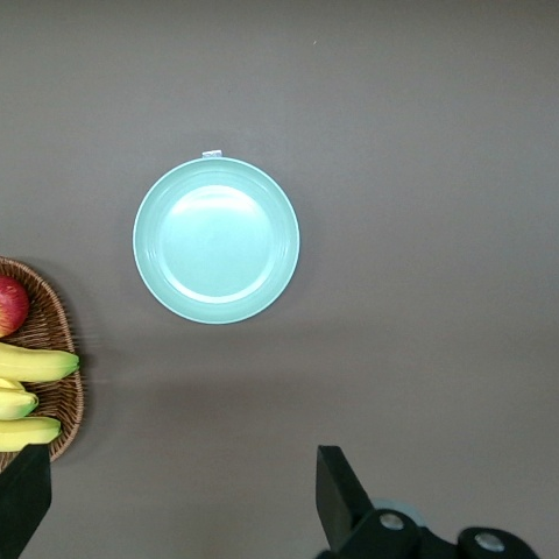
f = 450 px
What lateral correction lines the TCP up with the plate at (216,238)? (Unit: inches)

0.5 inches right

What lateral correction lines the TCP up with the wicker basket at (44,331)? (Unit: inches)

7.9 inches left

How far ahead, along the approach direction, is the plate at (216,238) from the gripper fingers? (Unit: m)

0.394 meters

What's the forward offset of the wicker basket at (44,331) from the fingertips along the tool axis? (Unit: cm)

39.5 centimeters

